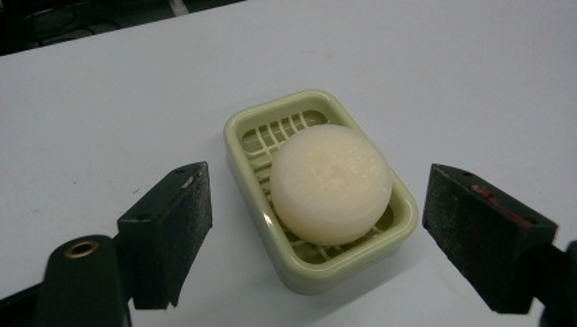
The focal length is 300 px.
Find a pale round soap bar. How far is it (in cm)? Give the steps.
Location: (331, 184)
Endpoints: (285, 141), (371, 227)
Apparent size = √((371 − 285)² + (227 − 141)²) = 122 px
Real size ≈ 6.4 cm
Distance = focal length × real size / apparent size = 300 × 6.4 / 122 = 15.7 cm
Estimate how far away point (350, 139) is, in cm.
16.4
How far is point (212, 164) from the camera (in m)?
0.213
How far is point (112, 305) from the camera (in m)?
0.048
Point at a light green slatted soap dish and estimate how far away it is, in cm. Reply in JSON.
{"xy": [252, 126], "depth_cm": 20.4}
